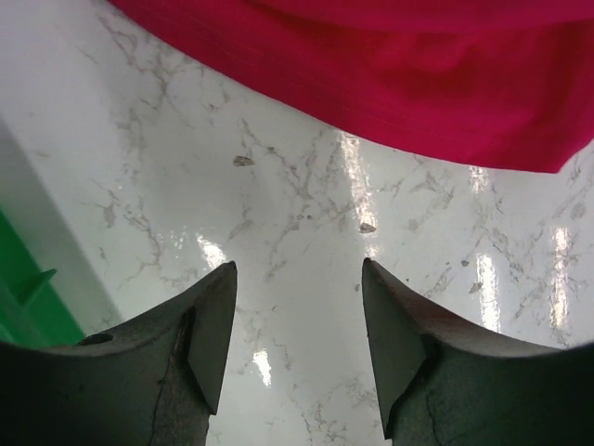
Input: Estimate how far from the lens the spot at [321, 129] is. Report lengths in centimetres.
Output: ~19.5 cm.
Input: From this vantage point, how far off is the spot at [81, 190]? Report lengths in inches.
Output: ~6.9 in.
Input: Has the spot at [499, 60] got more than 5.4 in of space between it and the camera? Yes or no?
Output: Yes.
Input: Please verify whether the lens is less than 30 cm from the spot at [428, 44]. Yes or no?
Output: Yes.
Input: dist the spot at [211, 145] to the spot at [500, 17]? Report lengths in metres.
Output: ~0.162 m.
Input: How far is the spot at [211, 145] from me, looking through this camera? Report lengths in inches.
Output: ~7.2 in.
